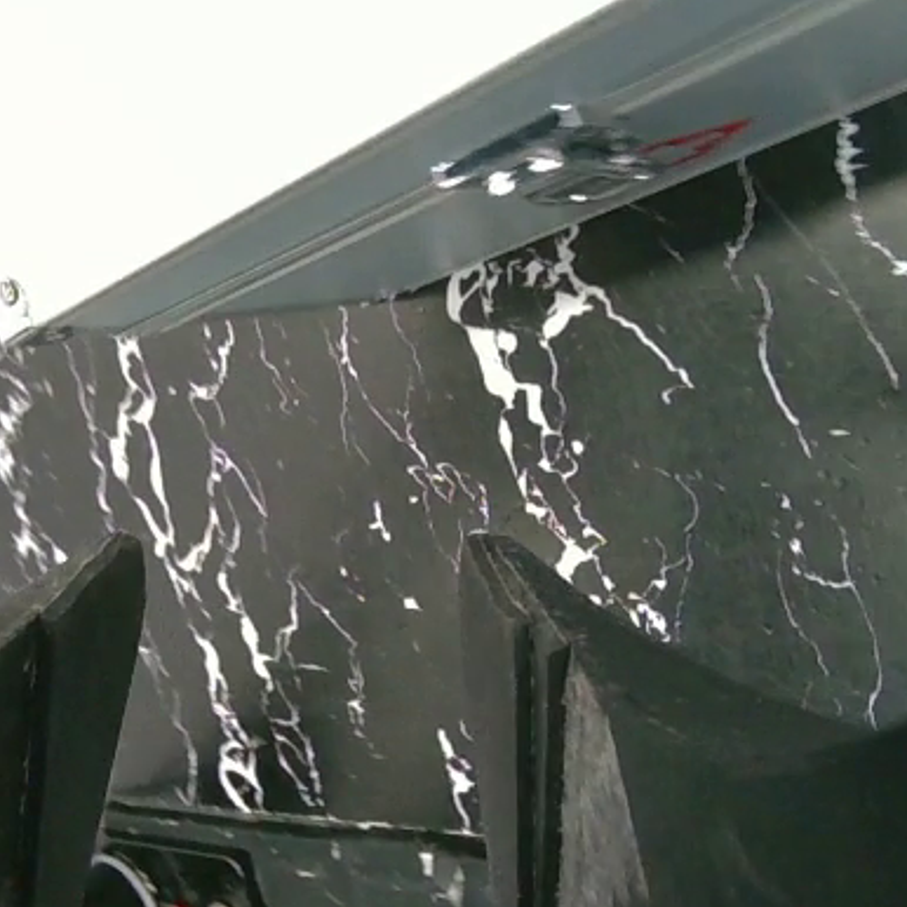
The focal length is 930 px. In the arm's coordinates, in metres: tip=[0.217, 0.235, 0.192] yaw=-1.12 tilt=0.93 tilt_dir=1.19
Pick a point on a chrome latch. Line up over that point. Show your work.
Chrome latch: at (565, 158)
Going straight down, the gripper lands at: (700, 397)
Gap right in the image ≈ 0.014 m, ignoring height (the point only appears left of the landing spot because of the viewpoint)
Gap up in the image ≈ 0.063 m
Image right, in the arm's axes = (cos(yaw), sin(yaw)) = (cos(-1.12), sin(-1.12)) = (0.436, -0.900)
Image up, in the arm's axes = (-sin(yaw), cos(yaw)) = (0.900, 0.436)
Move = gap right · image right + gap up · image up = 0.014 · (0.436, -0.900) + 0.063 · (0.900, 0.436) = (0.063, 0.015) m
New position = tip + move = (0.217, 0.235) + (0.063, 0.015) = (0.280, 0.250) m
Length of the move = √(0.063² + 0.015²) = 0.065 m
Lined up before moving (within 0.02 m)? 0.065 ≥ 0.02, so no
